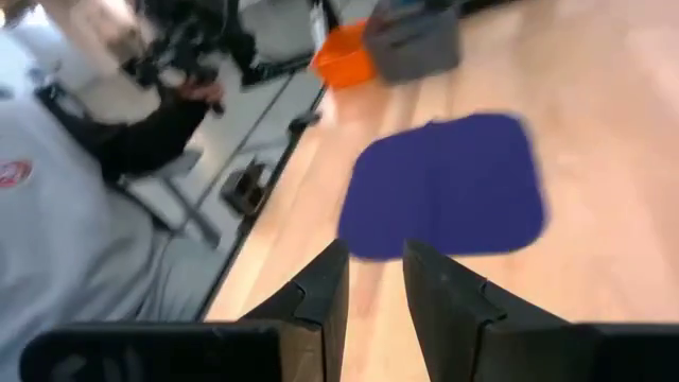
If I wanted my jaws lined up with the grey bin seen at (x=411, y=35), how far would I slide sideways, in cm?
8.2 centimeters to the right
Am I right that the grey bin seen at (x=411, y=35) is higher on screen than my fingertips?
yes
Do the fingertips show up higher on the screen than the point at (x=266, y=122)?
no
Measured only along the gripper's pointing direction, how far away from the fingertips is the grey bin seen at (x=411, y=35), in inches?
16.1 inches
